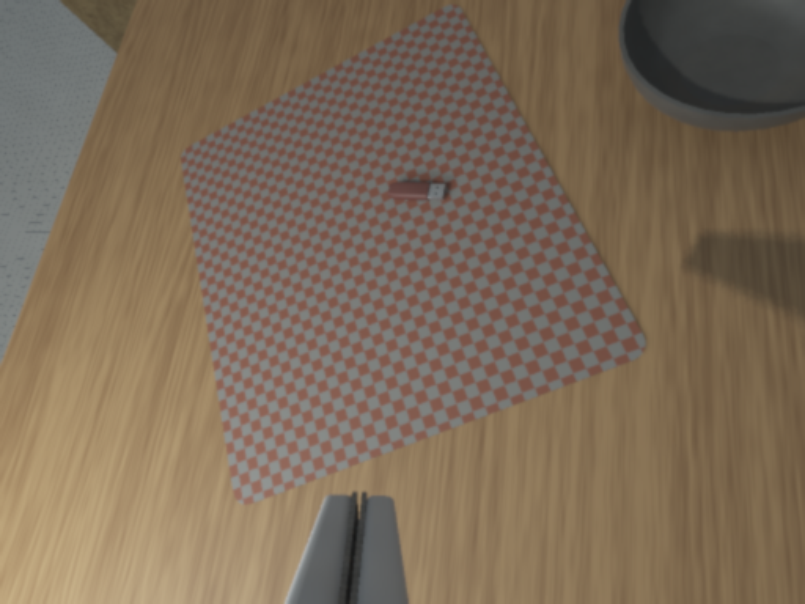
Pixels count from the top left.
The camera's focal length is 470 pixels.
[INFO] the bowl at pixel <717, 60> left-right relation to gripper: Right
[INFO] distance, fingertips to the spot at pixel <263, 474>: 25cm
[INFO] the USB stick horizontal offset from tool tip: Right 2cm
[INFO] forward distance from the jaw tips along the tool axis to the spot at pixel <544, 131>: 30cm
